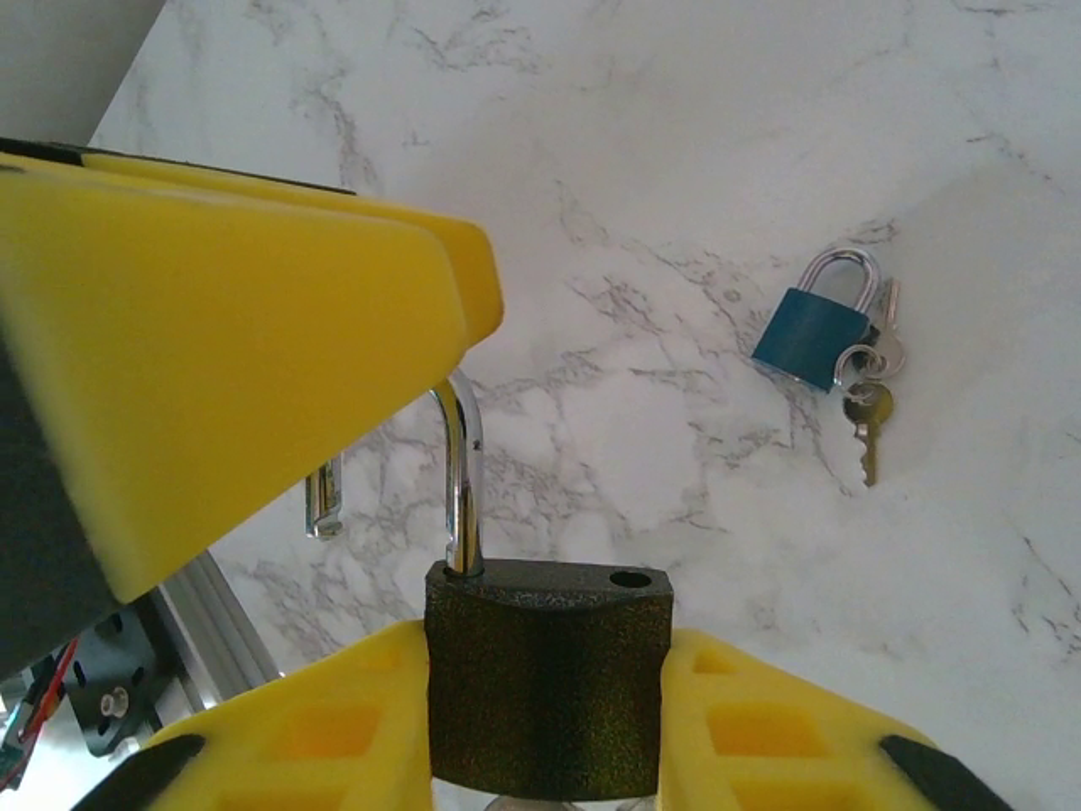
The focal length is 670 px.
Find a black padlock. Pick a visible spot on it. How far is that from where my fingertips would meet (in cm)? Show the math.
Where the fingertips would meet: pixel (544, 667), depth: about 9.3 cm
Black padlock: pixel (549, 642), depth: about 8.1 cm
Forward = object depth - fingertip depth = 8.1 - 9.3 = -1.2 cm
Right of the fingertips: about 0.1 cm
Down from the fingertips: about -0.8 cm
Straight-line distance = sqrt(forward^2 + right^2 + down^2) = sqrt((-1.2)^2 + 0.1^2 + (-0.8)^2) = 1.4 cm
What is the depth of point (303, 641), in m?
0.284
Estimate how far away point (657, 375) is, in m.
0.225
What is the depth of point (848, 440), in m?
0.193
